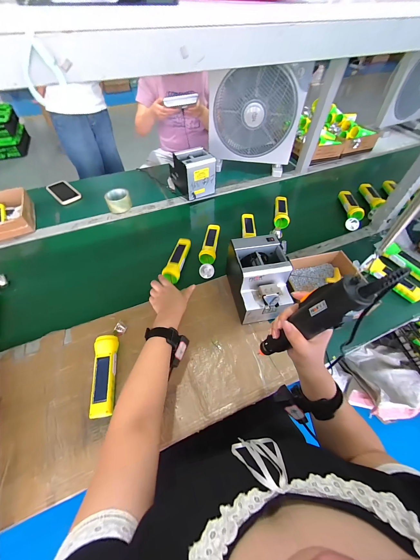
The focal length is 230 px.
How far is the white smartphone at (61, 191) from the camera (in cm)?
94.0
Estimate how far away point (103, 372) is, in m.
0.487
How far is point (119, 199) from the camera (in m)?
0.855
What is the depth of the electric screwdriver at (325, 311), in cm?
31.5
